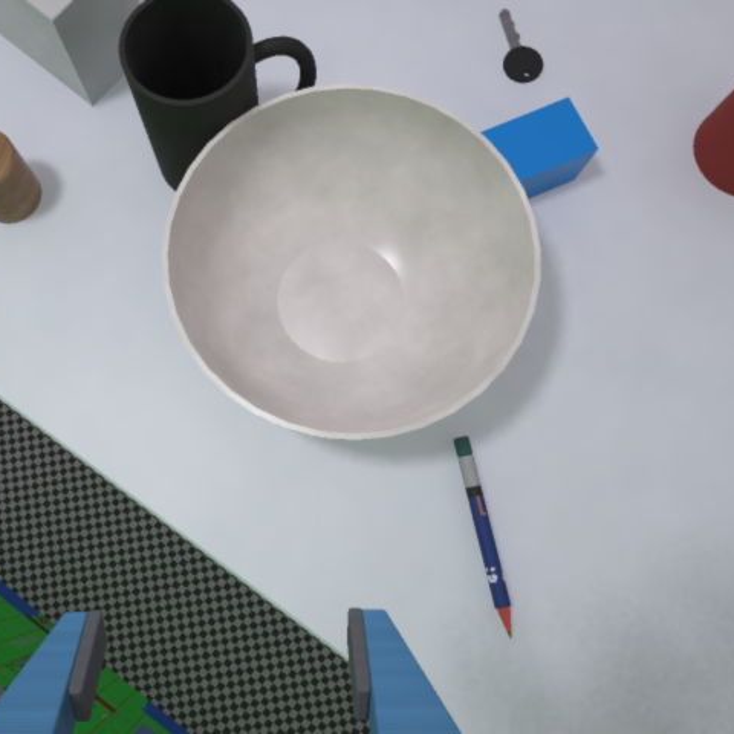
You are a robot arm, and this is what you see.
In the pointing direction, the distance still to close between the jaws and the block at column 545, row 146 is 368 mm.
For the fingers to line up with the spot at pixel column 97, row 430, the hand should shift 102 mm to the left.
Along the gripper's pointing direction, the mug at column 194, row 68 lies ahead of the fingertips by 403 mm.
